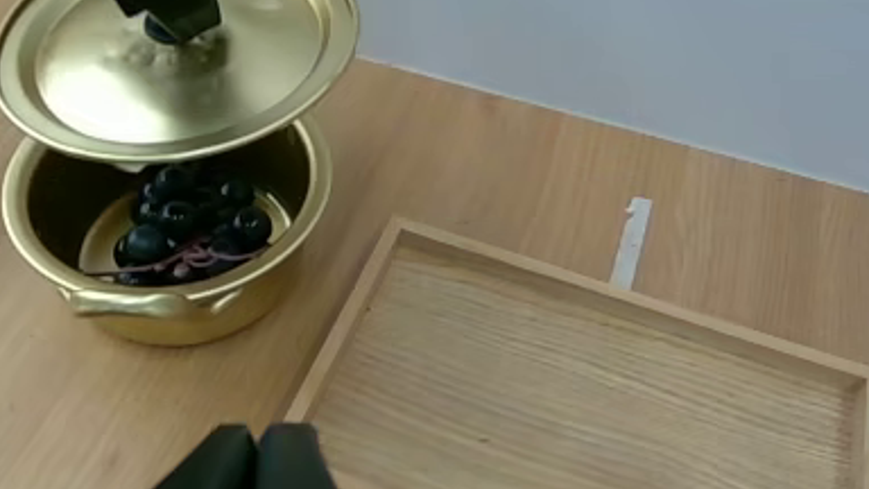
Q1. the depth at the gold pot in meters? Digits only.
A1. 0.483

